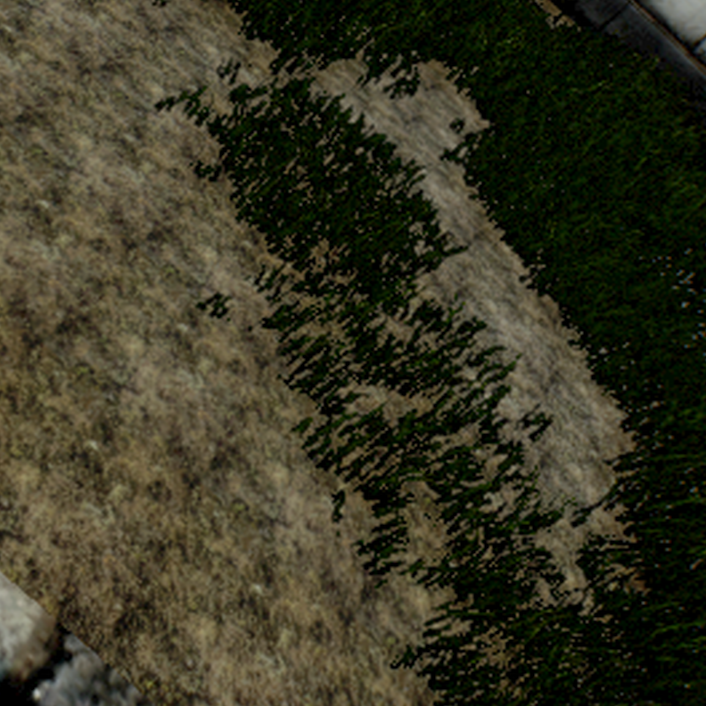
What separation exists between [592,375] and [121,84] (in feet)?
14.5

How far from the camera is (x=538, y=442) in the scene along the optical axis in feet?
21.0

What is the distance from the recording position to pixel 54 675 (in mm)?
3052

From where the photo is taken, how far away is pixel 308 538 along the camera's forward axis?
14.4ft

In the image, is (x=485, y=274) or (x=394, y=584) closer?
(x=394, y=584)

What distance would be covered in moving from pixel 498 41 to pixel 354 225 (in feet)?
16.4

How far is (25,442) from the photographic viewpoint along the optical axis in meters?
3.52

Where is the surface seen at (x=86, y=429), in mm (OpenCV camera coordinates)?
(-1215, 346, 3774)

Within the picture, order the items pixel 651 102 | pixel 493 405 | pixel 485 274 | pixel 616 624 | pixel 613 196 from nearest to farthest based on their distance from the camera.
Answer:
pixel 616 624 → pixel 493 405 → pixel 485 274 → pixel 613 196 → pixel 651 102

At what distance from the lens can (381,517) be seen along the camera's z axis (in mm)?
4832

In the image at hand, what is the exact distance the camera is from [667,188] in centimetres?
1136

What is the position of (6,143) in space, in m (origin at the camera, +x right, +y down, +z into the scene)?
(-1.89, -1.14, 4.36)

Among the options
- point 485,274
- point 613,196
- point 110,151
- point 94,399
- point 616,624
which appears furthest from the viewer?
point 613,196

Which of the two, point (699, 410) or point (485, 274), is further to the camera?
point (699, 410)

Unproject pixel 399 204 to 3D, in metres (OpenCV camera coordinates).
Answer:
(0.32, -1.14, 6.61)

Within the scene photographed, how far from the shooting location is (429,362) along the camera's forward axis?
5.45 metres

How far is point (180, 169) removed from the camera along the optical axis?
5.29 m

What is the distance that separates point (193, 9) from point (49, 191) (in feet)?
9.47

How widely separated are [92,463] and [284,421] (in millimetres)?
1279

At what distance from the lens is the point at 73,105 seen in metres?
4.91

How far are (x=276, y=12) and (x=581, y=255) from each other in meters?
3.79

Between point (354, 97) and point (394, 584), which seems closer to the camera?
point (394, 584)

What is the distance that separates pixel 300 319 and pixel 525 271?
10.6ft
